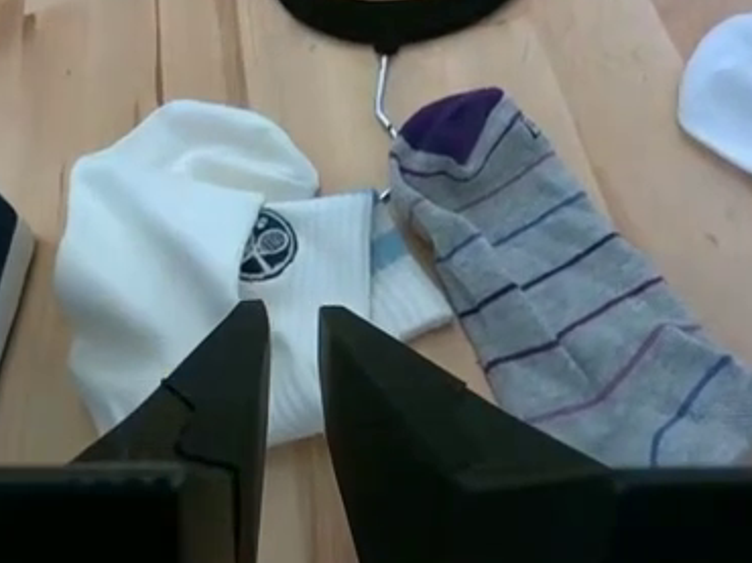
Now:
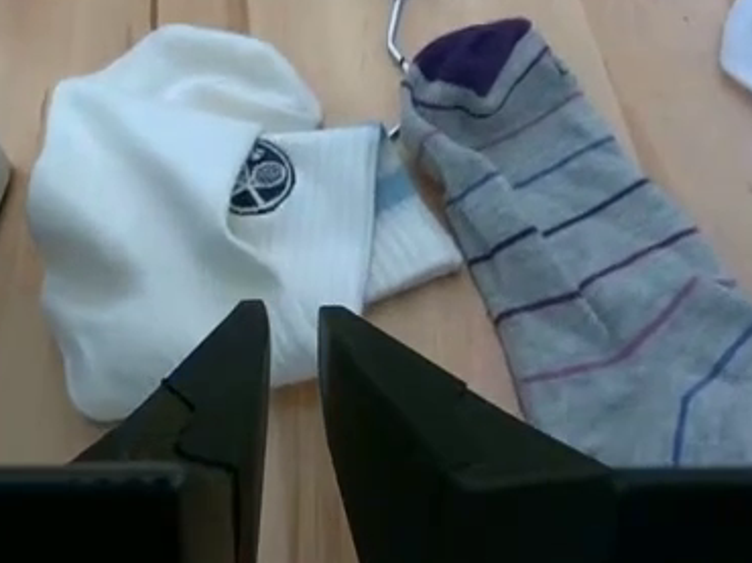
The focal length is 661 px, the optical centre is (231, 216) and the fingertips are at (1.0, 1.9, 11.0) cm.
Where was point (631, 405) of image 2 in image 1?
[609, 445]
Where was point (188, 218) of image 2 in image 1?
[201, 286]
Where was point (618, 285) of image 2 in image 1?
[593, 333]
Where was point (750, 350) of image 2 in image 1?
[712, 391]
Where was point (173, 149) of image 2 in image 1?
[184, 221]
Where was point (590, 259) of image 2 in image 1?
[568, 308]
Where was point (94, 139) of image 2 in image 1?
[111, 213]
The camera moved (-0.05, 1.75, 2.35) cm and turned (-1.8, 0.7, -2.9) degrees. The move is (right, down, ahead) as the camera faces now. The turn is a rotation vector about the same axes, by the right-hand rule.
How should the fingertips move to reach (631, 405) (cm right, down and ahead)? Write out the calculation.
Match in image 1: (609, 445)
Lens distortion: small
With the camera's turn undone = (609, 445) rotated by (1.8, -0.7, 2.9) degrees = (583, 439)
Parallax in x = 583 − 631 = -48 px
Pixels from centre = 583 − 231 = 352 px
Depth = (focal length × move right − pixels from centre × move ahead) ÷ parallax = (661 × (-0.05) − 352 × 2.35) ÷ (-48) = (-33.05 − 827.2) ÷ (-48) = -860.25 ÷ (-48) = 17.9 cm
Right of the camera ≈ 11.0 cm
Down from the camera ≈ 5.2 cm
From the fingertips = (right, down, depth) − fingertips = (11.0, 5.2, 17.9) − (1.0, 1.9, 11.0) = (10.0, 3.3, 6.9) cm
Between the fingers? no
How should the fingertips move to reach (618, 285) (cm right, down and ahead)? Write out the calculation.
Match in image 1: (593, 333)
Lens distortion: small
With the camera's turn undone = (593, 333) rotated by (1.8, -0.7, 2.9) degrees = (575, 329)
Parallax in y = 329 − 285 = 44 px
Pixels from centre = 329 − 216 = 113 px
Depth = (focal length × move down − pixels from centre × move ahead) ÷ parallax = (661 × 1.75 − 113 × 2.35) ÷ 44 = (1156.75 − 265.55) ÷ 44 = 891.2 ÷ 44 = 20.3 cm
Right of the camera = (x − centre x) × depth ÷ focal length = (618 − 231) × 20.3 ÷ 661 = 11.9 cm
Down from the camera = (y − centre y) × depth ÷ focal length = (285 − 216) × 20.3 ÷ 661 = 2.1 cm
From the fingertips = (right, down, depth) − fingertips = (11.9, 2.1, 20.3) − (1.0, 1.9, 11.0) = (10.9, 0.2, 9.3) cm
Between the fingers? no
